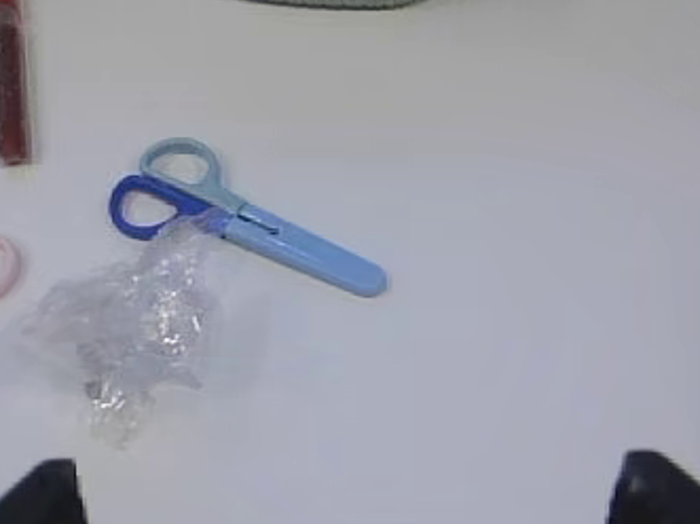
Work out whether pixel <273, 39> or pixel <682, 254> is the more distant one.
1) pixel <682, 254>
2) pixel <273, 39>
2)
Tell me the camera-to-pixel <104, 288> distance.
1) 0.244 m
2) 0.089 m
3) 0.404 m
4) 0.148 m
3)
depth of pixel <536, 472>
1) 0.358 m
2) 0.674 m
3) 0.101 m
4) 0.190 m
1)
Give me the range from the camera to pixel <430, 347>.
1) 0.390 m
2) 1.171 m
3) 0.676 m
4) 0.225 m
1)
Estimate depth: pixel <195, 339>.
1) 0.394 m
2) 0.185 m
1)
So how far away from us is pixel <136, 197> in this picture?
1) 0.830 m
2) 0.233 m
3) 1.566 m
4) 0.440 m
4)
